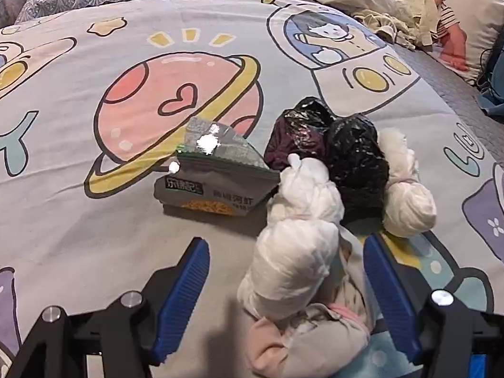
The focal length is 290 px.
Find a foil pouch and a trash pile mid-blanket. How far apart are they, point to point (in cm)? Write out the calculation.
Foil pouch: pixel (214, 172), depth ~ 14.9 cm
Trash pile mid-blanket: pixel (297, 264), depth ~ 10.3 cm
Offset across the image ~ 5.3 cm
Depth offset = 14.9 - 10.3 = 4.6 cm
Distance = sqrt(offset across the image**2 + depth offset**2) = sqrt(5.3**2 + 4.6**2) = 7.0 cm
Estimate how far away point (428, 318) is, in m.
0.068
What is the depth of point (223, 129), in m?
0.170
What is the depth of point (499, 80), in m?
0.774
